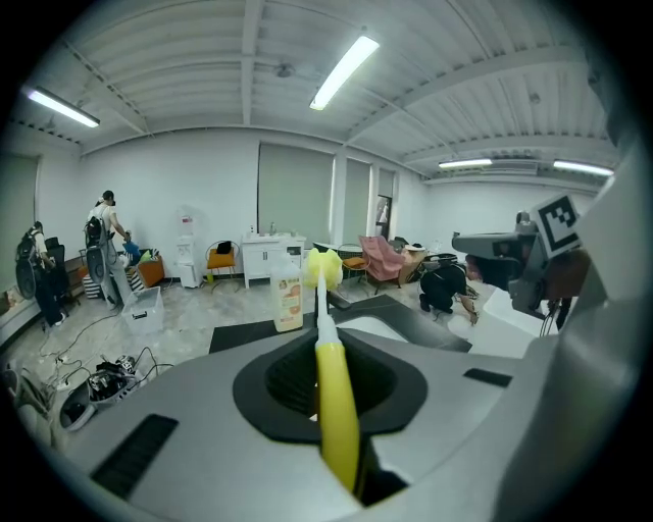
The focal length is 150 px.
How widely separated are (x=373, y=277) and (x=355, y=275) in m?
0.351

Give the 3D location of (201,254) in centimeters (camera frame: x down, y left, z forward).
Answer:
(-2.4, 206.4, 217.5)

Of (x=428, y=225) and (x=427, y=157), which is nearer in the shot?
(x=427, y=157)

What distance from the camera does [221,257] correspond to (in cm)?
198.6

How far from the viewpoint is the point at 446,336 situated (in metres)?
0.446

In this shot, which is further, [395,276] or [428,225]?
[428,225]

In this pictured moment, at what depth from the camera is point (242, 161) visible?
86.00 inches

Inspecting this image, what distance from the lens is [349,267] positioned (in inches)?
85.70

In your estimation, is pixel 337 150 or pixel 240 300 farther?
pixel 337 150

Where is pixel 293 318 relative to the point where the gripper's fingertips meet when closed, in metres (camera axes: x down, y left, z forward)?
(0.158, 0.113, 0.378)

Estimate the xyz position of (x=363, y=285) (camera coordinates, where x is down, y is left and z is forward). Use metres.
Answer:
(0.528, -0.683, 2.611)

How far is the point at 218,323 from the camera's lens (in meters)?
1.425

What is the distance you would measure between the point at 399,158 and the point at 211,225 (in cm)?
445.4

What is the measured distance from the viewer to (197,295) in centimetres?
186.3

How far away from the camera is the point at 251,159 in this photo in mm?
2249

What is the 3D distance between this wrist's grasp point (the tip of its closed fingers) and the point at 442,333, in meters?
0.618

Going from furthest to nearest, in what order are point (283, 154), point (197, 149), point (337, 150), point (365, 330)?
point (337, 150), point (283, 154), point (197, 149), point (365, 330)

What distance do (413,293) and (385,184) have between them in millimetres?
2902

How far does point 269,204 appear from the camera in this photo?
2.668m

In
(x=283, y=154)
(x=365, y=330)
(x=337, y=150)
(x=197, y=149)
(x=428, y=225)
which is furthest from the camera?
(x=428, y=225)

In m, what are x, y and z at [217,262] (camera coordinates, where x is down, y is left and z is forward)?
(0.094, 1.481, 1.883)

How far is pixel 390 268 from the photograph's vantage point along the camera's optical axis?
2368 millimetres

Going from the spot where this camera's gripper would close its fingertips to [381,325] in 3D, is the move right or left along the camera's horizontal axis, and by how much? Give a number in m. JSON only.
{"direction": "right", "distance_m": 0.217}

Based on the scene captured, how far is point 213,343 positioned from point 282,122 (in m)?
3.123

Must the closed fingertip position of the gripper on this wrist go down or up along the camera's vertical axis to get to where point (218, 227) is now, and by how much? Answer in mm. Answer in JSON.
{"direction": "up", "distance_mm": 521}

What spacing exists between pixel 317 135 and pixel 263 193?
1.495m

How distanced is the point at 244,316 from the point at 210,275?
4.148 feet
